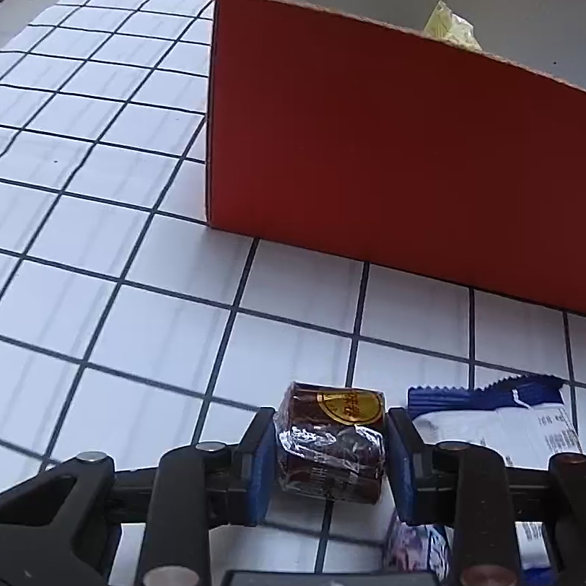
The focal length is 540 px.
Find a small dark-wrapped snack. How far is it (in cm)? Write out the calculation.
Position in the image: (330, 450)
Edge pixels: (323, 499), (333, 386)
Span in the image = √((333 − 323)² + (499 − 386)²) = 113 px
Real span ≈ 3.1 cm
Depth = focal length × real span ÷ span in the image = 540 × 3.1 ÷ 113 = 14.8 cm
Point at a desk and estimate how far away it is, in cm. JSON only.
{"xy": [12, 216], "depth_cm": 20.9}
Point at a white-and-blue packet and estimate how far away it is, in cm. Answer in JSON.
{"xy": [503, 425], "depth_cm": 17.6}
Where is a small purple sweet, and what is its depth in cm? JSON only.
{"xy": [413, 548], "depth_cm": 13.8}
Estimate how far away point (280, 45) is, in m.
0.149
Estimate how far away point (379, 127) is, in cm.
16.8
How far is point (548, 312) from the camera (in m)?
0.229
